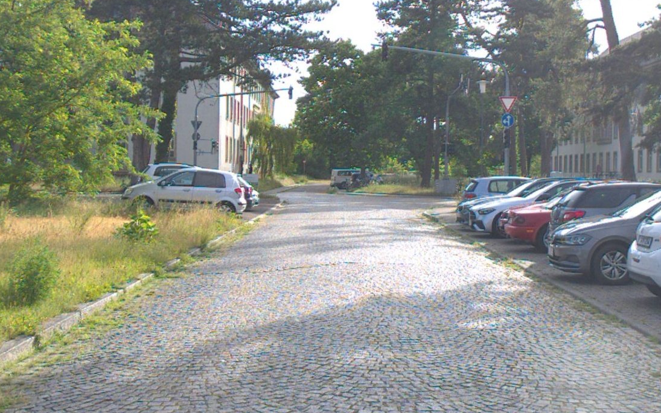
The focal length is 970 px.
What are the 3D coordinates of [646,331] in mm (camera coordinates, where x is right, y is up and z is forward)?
(3425, -1295, 10591)

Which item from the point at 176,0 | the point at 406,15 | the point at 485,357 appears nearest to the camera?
the point at 485,357

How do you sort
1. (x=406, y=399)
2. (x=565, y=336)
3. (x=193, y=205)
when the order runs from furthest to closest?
1. (x=193, y=205)
2. (x=565, y=336)
3. (x=406, y=399)

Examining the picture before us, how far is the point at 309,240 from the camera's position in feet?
70.6

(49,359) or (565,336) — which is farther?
(565,336)

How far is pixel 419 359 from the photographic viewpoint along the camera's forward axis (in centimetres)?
817

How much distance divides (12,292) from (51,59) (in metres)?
18.0

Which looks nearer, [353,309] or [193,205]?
[353,309]

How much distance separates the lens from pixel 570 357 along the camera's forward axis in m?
8.53

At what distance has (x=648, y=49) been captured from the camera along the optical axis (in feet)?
99.3

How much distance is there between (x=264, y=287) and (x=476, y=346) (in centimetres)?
469

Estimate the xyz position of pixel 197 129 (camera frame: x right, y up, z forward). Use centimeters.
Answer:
(-1069, 592, 7831)

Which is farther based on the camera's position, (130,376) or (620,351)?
(620,351)

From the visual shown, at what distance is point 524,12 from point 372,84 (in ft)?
41.3

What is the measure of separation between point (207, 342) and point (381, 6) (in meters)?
66.8

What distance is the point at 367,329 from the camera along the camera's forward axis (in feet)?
31.7

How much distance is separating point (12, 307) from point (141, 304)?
2.32 meters

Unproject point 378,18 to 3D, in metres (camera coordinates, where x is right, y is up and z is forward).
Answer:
(3.56, 13.30, 71.85)

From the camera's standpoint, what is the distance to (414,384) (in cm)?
718

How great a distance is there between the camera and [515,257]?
19.2m

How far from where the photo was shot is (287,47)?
49.9 m

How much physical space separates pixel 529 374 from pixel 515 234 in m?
13.0

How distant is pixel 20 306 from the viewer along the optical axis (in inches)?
388
